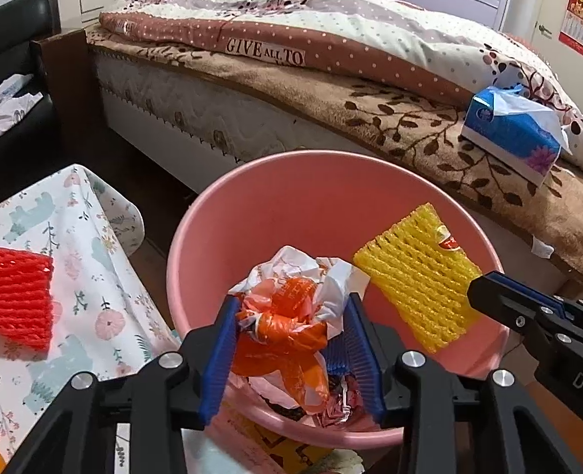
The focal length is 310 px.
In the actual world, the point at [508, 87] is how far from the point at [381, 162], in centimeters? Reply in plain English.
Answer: The distance separating the point at [508, 87] and the point at [381, 162] is roughly 31.9 cm.
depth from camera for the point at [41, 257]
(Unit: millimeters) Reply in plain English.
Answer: From the lens, the point at [41, 257] is about 156 mm away.
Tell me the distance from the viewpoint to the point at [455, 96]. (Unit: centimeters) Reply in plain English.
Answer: The z-distance from the camera to the point at [455, 96] is 39.0 cm.
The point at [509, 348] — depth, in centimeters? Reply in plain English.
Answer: The camera is separated from the point at [509, 348] by 40.9 cm.
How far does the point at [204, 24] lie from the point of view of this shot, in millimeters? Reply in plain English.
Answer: The depth of the point at [204, 24] is 550 mm.
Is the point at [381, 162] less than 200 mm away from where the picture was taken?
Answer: nope
